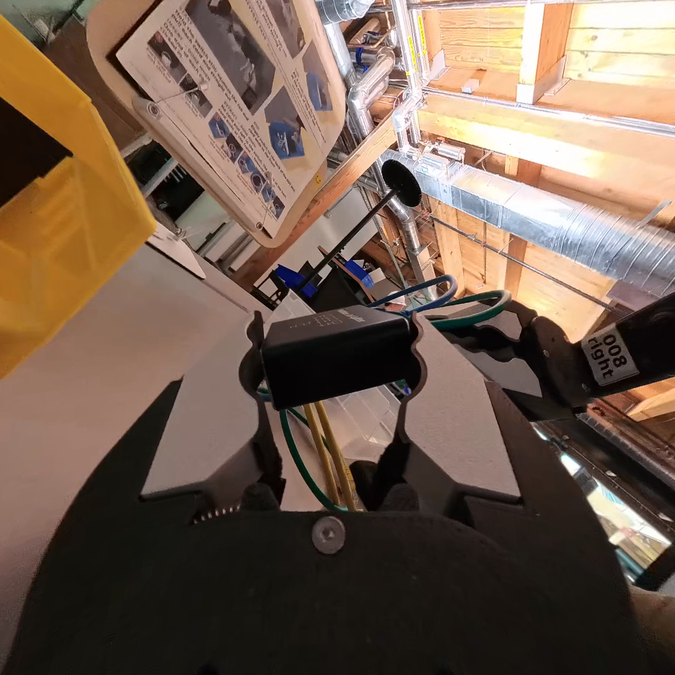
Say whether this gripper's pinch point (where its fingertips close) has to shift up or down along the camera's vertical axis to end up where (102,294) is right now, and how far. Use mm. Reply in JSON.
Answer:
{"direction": "up", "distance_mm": 21}

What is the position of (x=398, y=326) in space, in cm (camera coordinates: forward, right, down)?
(12.1, 2.6, -0.5)

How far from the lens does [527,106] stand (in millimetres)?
2268

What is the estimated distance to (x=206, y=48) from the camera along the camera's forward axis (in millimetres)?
362

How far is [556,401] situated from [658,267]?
106.58 inches

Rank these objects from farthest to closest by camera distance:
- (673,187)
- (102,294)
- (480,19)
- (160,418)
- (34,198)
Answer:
(480,19) → (673,187) → (102,294) → (34,198) → (160,418)

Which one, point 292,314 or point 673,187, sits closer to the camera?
point 292,314

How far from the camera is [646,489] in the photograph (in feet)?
14.93

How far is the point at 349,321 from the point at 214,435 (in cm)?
7.6

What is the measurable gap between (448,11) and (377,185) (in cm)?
163.8

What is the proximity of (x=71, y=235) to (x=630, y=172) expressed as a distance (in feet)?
9.53

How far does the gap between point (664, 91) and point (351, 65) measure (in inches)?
104.01

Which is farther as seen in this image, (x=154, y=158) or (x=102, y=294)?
(x=154, y=158)

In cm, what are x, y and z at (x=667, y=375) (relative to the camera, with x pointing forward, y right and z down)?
(17.6, 20.5, 2.4)

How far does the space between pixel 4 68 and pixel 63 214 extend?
0.21 metres

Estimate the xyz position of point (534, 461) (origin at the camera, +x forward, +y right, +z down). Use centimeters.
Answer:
(6.5, 4.5, 2.9)

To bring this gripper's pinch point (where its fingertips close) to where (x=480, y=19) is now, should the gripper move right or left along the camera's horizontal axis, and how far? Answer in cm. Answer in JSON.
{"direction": "right", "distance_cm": 121.5}

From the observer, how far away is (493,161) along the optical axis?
3.35 metres

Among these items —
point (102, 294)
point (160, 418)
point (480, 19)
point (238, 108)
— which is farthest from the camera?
point (480, 19)

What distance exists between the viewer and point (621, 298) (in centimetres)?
225.6

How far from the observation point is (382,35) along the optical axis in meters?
2.86

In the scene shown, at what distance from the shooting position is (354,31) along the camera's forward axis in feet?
10.83

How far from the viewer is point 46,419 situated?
13.0 centimetres

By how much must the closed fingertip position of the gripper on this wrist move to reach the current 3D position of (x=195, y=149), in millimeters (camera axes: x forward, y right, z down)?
(229, -190, -239)

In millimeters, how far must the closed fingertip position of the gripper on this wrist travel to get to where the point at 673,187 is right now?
2798

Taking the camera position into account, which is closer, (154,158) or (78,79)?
(78,79)

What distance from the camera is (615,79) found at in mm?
2043
